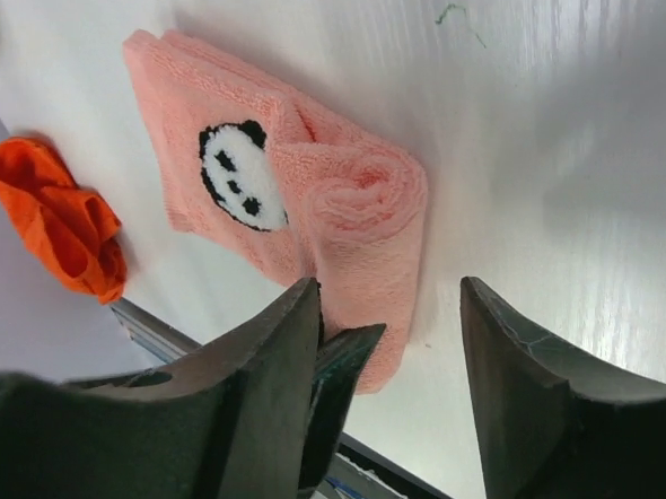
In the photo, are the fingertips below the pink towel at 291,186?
yes
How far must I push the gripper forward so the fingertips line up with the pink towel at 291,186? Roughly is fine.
2 in
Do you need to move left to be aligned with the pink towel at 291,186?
yes
